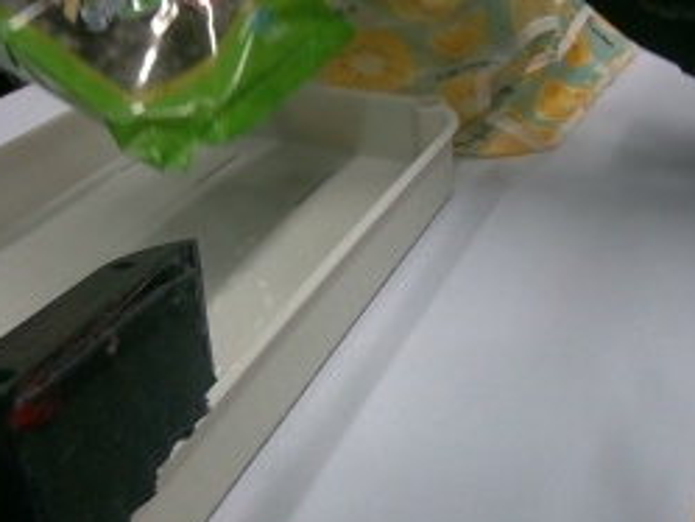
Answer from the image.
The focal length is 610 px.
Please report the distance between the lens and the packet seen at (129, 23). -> about 0.229 m
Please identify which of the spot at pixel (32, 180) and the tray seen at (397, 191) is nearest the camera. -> the tray seen at (397, 191)
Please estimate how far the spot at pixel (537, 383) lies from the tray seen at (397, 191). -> about 0.091 m
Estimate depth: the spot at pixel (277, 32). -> about 0.241 m
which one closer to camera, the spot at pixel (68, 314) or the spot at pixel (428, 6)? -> the spot at pixel (68, 314)
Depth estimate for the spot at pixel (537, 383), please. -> about 0.201 m
